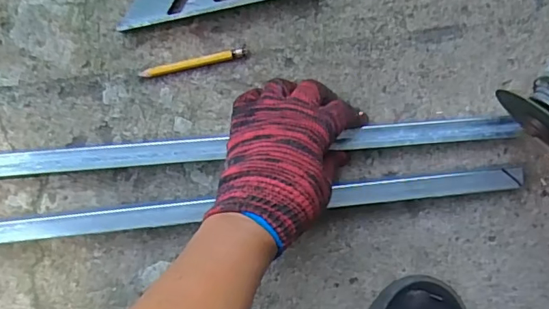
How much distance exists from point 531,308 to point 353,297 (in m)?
0.180

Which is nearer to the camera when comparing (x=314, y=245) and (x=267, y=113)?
(x=267, y=113)

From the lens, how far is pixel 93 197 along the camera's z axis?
1.501ft

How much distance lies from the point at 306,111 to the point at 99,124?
0.629 ft

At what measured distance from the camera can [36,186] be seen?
1.492ft

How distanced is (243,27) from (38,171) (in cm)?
22.0

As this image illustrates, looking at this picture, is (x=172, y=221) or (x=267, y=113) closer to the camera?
(x=267, y=113)

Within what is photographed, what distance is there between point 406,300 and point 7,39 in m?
0.426

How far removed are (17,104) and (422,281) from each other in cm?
40.1

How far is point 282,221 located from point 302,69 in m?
0.154

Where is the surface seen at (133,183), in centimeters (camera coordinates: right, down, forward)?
(-13.1, 2.7, 45.8)

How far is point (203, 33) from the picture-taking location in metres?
0.438

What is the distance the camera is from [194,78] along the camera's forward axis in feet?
1.457

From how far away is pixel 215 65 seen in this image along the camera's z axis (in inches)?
17.44

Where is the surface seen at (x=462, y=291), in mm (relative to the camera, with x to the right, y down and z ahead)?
(185, 134, 483)

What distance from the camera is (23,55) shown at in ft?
1.420

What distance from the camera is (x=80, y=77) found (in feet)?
1.444

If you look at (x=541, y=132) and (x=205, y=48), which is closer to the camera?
(x=541, y=132)

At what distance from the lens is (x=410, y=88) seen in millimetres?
452

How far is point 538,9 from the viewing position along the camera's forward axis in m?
0.446

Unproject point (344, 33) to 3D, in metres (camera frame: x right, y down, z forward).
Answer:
(0.063, -0.109, 0.443)
